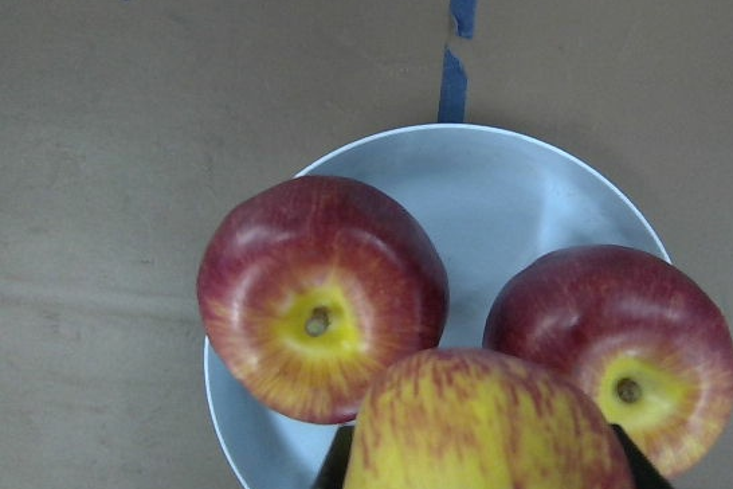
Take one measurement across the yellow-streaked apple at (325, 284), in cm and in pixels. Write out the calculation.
True size: about 7.0 cm
Endpoints: (229, 368), (409, 212)
Apparent size = sqrt((409 - 229)^2 + (368 - 212)^2) = 238 px
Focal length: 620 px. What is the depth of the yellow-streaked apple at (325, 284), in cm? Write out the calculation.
Distance from the camera = focal length * true size / apparent size = 620 * 7.0 / 238 = 18.2 cm
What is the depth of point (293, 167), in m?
0.24
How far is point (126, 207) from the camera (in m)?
0.25
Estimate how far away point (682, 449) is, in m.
0.18
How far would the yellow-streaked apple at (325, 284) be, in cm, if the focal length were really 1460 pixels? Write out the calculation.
Distance from the camera = focal length * true size / apparent size = 1460 * 7.0 / 238 = 42.9 cm
